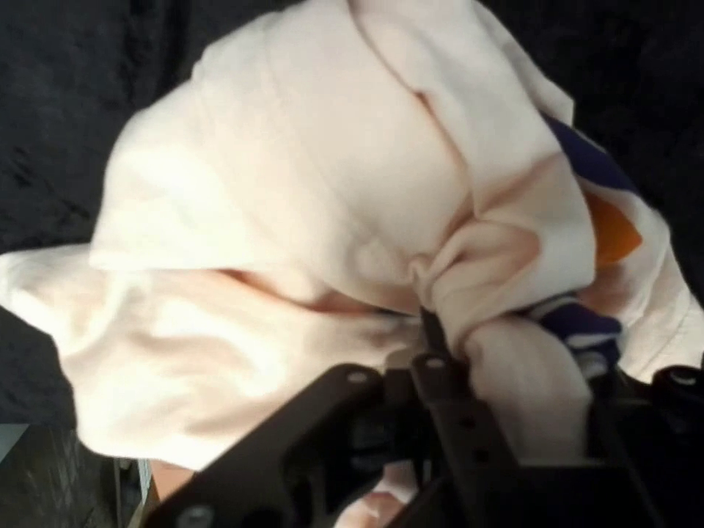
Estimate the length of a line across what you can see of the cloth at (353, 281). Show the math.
Real size ≈ 17.4 cm
Endpoints: (126, 455), (571, 115)
Size in the image = √((571 − 126)² + (455 − 115)²) = 560 px
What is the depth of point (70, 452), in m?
1.22
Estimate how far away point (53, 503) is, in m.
1.21
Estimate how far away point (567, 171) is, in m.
0.12
